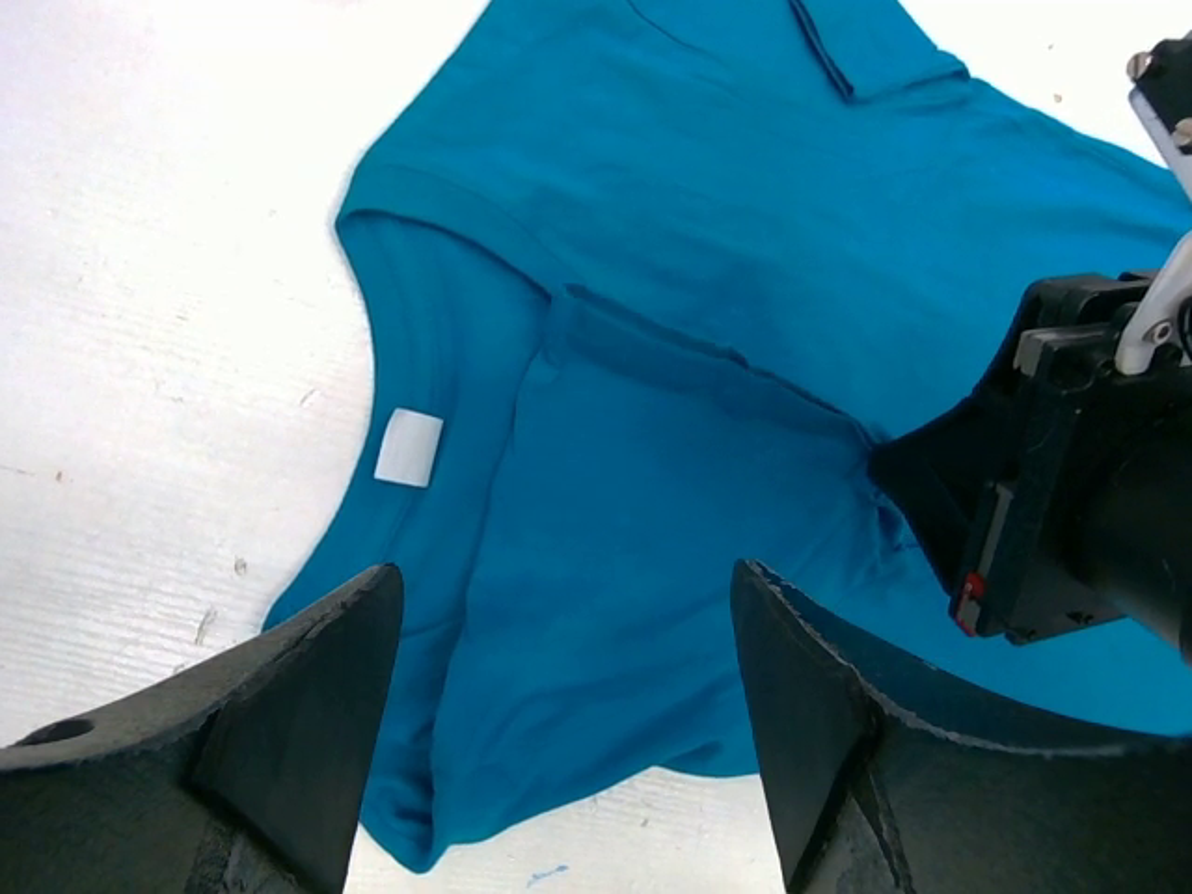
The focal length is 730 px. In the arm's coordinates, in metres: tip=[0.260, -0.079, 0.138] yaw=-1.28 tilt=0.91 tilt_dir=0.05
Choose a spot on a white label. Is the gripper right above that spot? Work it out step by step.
White label: pixel (412, 433)
Where the gripper would land: (482, 530)
Offset right in the image ≈ -0.026 m
Offset up in the image ≈ 0.035 m
Image right, in the arm's axes = (cos(yaw), sin(yaw)) = (cos(-1.28), sin(-1.28)) = (0.287, -0.958)
Image up, in the arm's axes = (-sin(yaw), cos(yaw)) = (0.958, 0.287)
Move = offset right · image right + offset up · image up = -0.026 · (0.287, -0.958) + 0.035 · (0.958, 0.287) = (0.026, 0.035) m
Target = tip + move = (0.260, -0.079) + (0.026, 0.035) = (0.286, -0.044) m
Length of the move = √(0.026² + 0.035²) = 0.044 m
Lined up (within 0.02 m)? 0.044 ≥ 0.02, so no
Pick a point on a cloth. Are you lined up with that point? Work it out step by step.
Cloth: pixel (690, 250)
Where the gripper would land: (482, 530)
Offset right in the image ≈ 0.084 m
Offset up in the image ≈ 0.113 m
Image right, in the arm's axes = (cos(yaw), sin(yaw)) = (cos(-1.28), sin(-1.28)) = (0.287, -0.958)
Image up, in the arm's axes = (-sin(yaw), cos(yaw)) = (0.958, 0.287)
Move = offset right · image right + offset up · image up = 0.084 · (0.287, -0.958) + 0.113 · (0.958, 0.287) = (0.132, -0.048) m
Target = tip + move = (0.260, -0.079) + (0.132, -0.048) = (0.392, -0.127) m
Length of the move = √(0.132² + (-0.048)²) = 0.140 m
Lined up (within 0.02 m)? 0.140 ≥ 0.02, so no
